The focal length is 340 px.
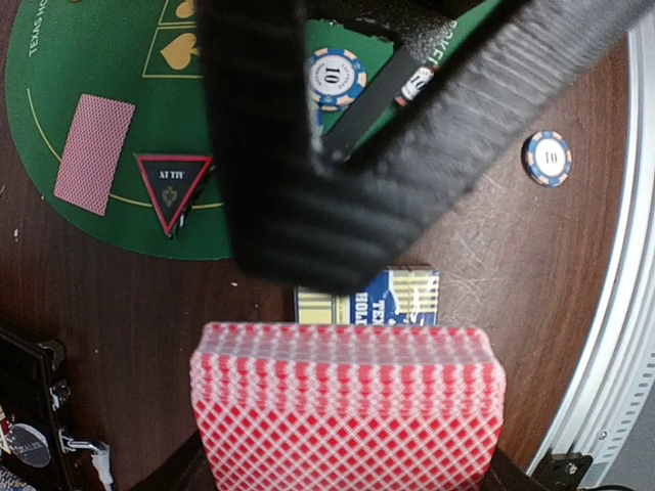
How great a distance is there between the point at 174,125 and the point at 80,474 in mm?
378

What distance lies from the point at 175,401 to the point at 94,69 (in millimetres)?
284

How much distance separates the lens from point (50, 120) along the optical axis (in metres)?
0.211

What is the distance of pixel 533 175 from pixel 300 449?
23.2 centimetres

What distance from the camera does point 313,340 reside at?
67 millimetres

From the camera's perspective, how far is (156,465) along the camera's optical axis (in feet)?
0.852

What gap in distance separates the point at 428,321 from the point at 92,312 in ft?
0.870

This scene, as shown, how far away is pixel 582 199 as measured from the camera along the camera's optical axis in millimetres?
218

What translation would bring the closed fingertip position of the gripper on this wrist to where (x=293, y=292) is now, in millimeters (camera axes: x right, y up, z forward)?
(-30, 28, 137)

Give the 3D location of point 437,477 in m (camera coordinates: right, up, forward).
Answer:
(0.021, -0.047, 0.061)

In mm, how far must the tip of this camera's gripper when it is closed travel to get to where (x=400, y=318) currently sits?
127

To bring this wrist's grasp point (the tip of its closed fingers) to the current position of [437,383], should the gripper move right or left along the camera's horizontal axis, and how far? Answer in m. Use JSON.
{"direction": "right", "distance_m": 0.017}

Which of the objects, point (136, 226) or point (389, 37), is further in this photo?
point (136, 226)

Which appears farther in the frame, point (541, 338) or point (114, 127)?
point (541, 338)

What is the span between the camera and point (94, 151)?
215 mm

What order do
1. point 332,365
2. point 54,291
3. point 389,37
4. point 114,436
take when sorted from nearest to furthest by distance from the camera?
point 332,365 → point 389,37 → point 54,291 → point 114,436

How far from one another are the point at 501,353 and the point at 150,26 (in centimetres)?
37.4

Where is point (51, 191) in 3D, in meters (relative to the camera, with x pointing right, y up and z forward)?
(-0.242, 0.054, 0.220)

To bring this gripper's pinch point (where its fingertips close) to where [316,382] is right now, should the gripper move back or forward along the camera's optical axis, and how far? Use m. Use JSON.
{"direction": "back", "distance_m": 0.034}

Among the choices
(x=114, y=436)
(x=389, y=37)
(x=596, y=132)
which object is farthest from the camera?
(x=114, y=436)

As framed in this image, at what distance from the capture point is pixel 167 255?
0.226m

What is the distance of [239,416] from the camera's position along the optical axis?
6.1cm

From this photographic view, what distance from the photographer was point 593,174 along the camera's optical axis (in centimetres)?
21.5

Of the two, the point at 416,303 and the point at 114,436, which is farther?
the point at 114,436

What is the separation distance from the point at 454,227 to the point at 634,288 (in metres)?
0.190

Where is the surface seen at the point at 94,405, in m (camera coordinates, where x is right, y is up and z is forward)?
(-0.231, -0.143, 0.251)

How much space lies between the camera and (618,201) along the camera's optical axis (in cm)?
21.7
